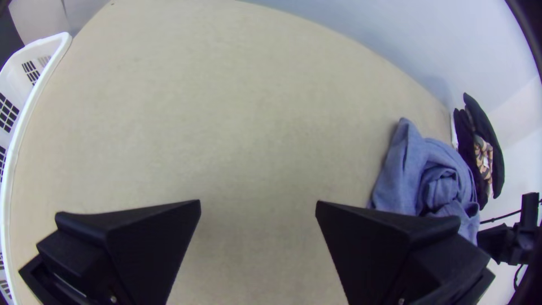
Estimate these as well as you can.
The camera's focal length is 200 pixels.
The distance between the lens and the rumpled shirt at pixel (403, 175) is 0.197 m.
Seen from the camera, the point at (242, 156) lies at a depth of 0.182 m.
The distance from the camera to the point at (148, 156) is 0.160 m.
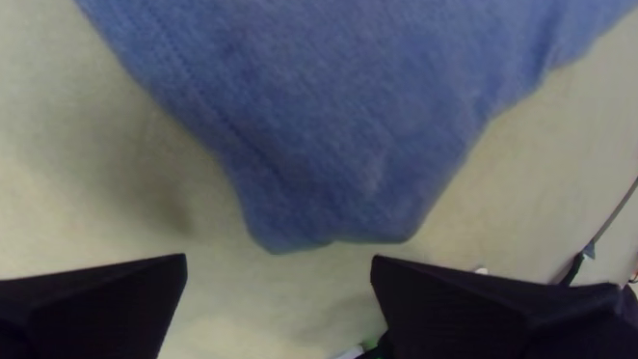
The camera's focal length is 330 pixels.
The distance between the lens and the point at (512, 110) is 0.146 m.
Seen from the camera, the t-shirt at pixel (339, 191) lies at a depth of 0.135 m.
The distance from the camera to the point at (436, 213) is 0.156 m.
